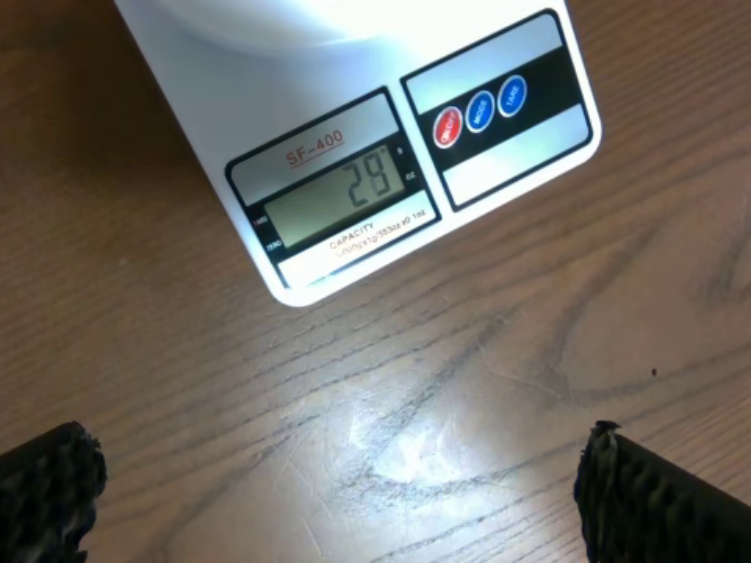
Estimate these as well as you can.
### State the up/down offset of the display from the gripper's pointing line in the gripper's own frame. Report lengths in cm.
1.8 centimetres up

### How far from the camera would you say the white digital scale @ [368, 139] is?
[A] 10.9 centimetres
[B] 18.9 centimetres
B

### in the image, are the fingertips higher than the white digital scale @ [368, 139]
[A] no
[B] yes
A

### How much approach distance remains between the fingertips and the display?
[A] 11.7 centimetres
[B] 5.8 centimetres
A

